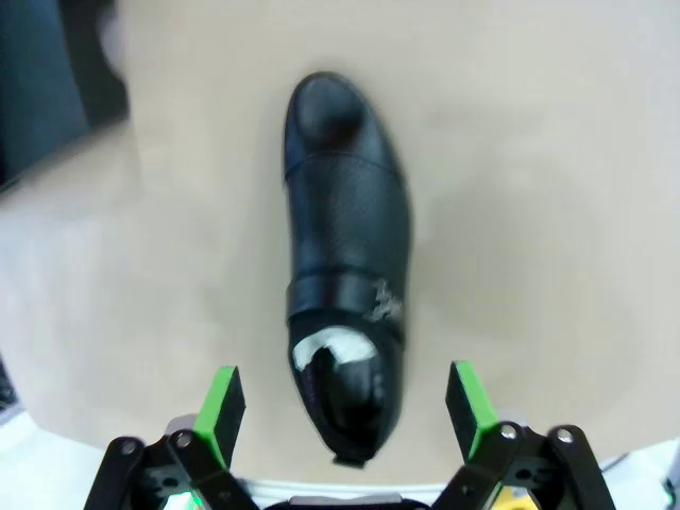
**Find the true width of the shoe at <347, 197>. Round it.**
8 cm

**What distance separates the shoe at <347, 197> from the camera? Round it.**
24 cm

